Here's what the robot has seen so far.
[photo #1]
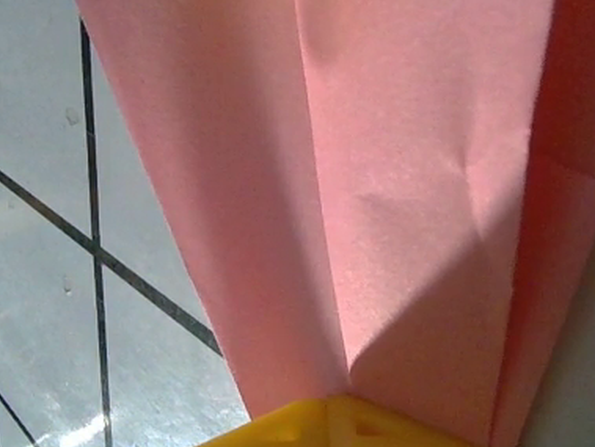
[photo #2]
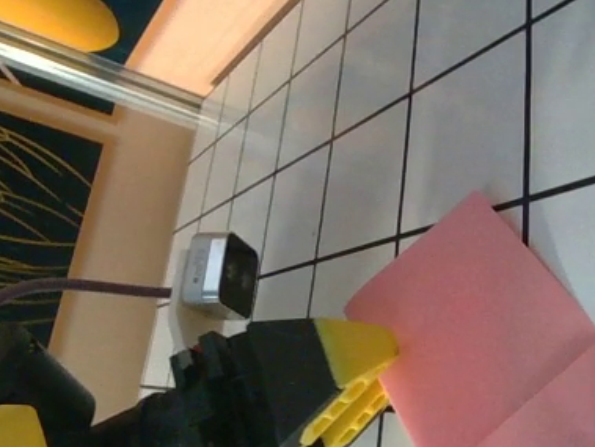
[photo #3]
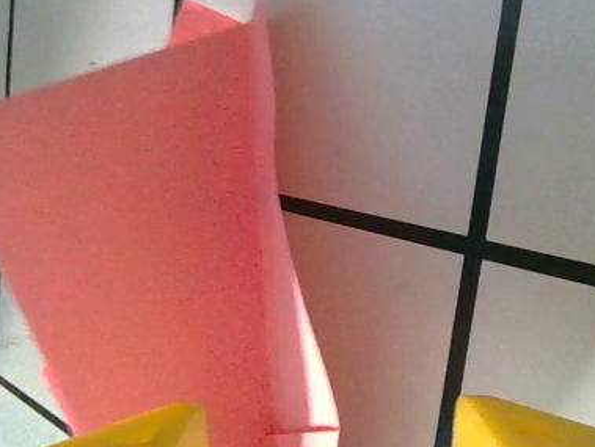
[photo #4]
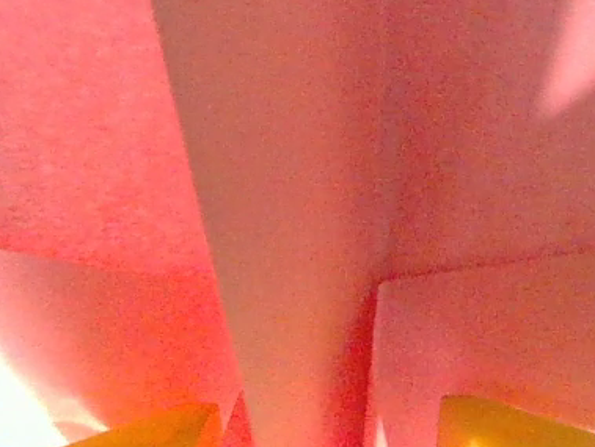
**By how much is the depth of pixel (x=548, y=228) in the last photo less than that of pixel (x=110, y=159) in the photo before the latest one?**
1.5 in

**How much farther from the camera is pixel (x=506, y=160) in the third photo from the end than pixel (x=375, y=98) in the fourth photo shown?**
8.7 in

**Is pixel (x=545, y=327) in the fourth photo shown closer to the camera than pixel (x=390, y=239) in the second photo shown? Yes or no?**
yes

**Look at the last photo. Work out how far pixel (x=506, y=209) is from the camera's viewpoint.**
3.7 in

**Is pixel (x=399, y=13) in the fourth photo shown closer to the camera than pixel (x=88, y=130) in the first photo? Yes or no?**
yes

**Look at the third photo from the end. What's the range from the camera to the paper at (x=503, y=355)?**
10.8 in

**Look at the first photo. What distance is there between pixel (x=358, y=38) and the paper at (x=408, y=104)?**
0.4 in

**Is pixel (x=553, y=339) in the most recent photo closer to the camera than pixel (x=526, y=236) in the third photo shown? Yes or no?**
yes

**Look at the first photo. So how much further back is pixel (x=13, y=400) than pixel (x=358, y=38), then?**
6.3 in

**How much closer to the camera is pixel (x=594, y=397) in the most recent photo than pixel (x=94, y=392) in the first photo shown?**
3.1 in

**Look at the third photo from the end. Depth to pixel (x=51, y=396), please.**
11.4 in

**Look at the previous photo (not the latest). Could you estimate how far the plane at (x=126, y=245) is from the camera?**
5.2 in

